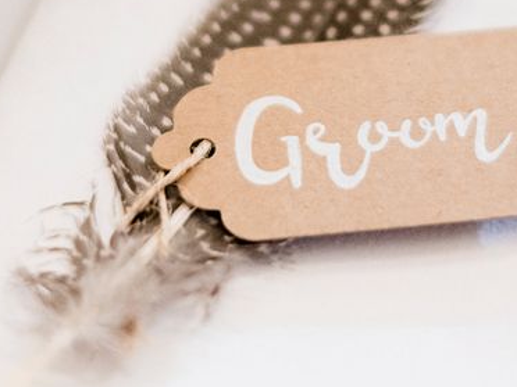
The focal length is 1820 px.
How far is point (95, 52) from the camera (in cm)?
31.5
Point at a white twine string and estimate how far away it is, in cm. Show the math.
Pixel: (163, 197)
Opposite edges: (127, 232), (207, 139)
Span in pixels = sqrt((207 - 127)^2 + (232 - 139)^2) = 123 px
True span: about 2.0 cm
Distance = focal length * true span / span in pixels = 1820 * 2.0 / 123 = 29.6 cm
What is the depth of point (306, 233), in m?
0.286
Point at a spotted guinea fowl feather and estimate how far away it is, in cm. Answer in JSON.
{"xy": [277, 0], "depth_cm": 31.9}
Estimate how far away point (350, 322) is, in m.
0.281
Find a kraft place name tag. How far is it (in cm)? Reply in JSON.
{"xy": [412, 129], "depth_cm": 29.6}
